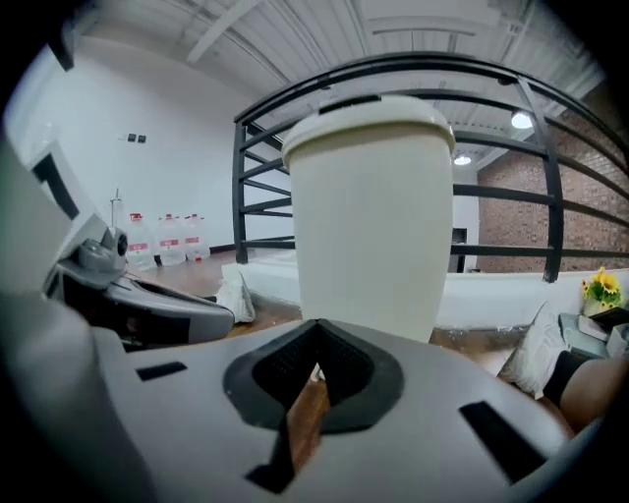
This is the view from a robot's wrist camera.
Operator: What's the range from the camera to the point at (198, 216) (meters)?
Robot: 1.529 meters from the camera.
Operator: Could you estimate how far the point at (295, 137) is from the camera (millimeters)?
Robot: 137 millimeters.
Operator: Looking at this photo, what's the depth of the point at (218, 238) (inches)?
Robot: It's about 70.7 inches away.
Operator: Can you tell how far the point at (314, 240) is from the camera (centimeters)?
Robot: I'd say 15.8 centimeters.
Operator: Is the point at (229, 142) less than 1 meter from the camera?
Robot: No.
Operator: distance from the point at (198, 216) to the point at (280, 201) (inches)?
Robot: About 63.3 inches apart.
